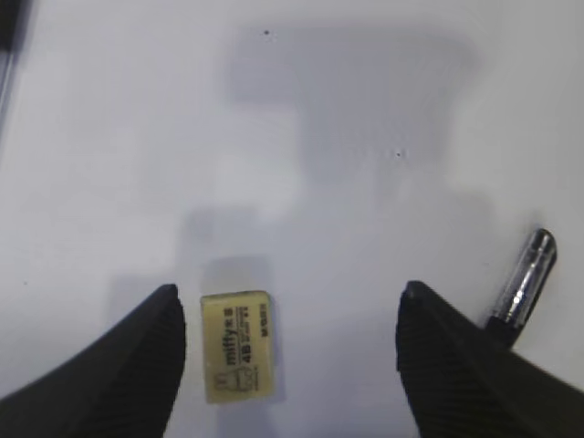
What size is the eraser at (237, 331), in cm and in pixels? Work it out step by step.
Physical size ≈ 3.4 cm
Opposite edges: (235, 292), (241, 400)
Size in pixels = √((241 − 235)² + (400 − 292)²) = 108 px
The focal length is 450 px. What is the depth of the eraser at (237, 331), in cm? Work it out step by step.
Depth = focal length × physical size / size in pixels = 450 × 3.4 / 108 = 14.2 cm
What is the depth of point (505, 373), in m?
0.075
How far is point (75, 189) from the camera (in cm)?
14.7
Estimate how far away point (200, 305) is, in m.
0.153
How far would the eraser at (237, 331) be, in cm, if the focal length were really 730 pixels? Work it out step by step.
Depth = focal length × physical size / size in pixels = 730 × 3.4 / 108 = 23.0 cm
